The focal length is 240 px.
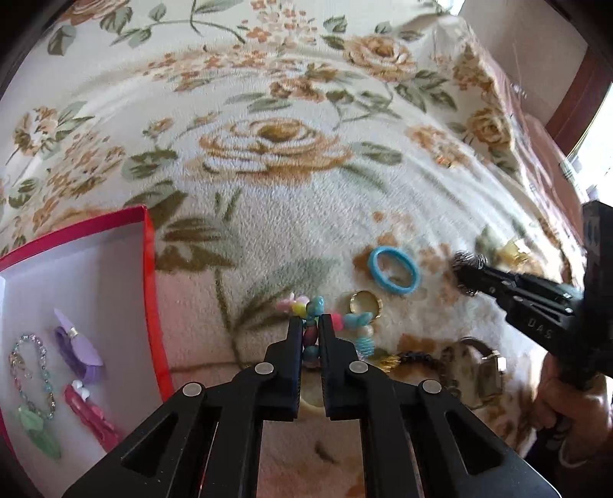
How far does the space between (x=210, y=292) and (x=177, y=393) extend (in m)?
0.083

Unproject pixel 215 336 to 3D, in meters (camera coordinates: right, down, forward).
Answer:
(-0.056, 0.043, 0.126)

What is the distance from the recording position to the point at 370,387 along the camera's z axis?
2.68 inches

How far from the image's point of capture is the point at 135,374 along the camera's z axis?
97 mm

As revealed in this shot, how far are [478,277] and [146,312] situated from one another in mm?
232

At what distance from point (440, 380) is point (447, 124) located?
0.526m

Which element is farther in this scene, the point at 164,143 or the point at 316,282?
the point at 164,143

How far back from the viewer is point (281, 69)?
297 mm

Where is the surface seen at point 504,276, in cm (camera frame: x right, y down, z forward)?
(16.7, 1.2, 15.4)

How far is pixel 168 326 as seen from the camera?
0.399ft

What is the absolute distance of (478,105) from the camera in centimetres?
37.4

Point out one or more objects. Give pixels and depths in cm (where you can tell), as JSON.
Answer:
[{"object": "red-edged box", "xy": [151, 291], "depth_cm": 11.7}, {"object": "pink clip", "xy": [90, 414]}, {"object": "colourful beaded bracelet", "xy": [338, 321]}, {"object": "gold ring", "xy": [365, 303]}, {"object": "gold wristwatch", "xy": [479, 368], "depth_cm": 13.9}, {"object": "blue ring", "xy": [394, 270]}]

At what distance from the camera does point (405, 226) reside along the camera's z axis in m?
0.192

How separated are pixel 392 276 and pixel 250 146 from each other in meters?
0.172

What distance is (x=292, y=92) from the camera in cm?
27.8

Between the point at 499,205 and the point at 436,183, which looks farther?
the point at 499,205

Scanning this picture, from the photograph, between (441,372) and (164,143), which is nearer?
(441,372)

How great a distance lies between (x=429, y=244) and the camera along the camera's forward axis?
18.9 cm
